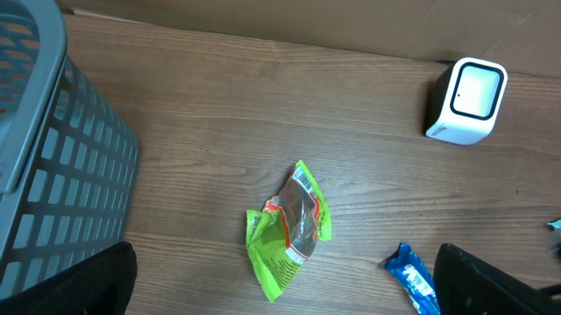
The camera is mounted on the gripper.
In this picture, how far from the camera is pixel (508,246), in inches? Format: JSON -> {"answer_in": 18.6}
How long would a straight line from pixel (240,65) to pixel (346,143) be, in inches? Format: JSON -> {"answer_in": 9.6}
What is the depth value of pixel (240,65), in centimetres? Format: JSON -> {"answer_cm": 53.1}
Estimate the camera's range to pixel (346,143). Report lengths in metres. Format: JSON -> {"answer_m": 0.503}
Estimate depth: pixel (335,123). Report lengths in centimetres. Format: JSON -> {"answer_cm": 51.1}
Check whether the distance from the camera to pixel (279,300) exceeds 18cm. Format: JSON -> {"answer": true}
